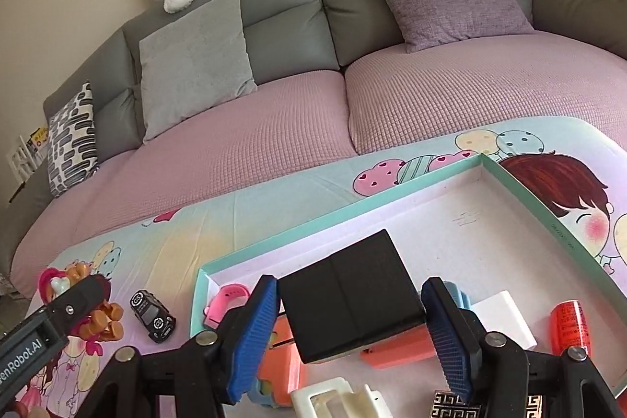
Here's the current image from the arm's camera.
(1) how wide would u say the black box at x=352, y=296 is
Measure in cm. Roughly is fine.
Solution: approx. 5 cm
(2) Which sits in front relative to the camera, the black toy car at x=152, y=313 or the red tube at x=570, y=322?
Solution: the red tube
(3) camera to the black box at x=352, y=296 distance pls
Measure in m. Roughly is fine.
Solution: approx. 0.10 m
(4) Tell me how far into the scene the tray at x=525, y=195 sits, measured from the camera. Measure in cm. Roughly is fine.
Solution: approx. 21 cm
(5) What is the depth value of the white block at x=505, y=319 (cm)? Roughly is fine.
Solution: approx. 14 cm
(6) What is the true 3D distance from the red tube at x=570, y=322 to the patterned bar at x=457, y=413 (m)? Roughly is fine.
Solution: approx. 0.09 m
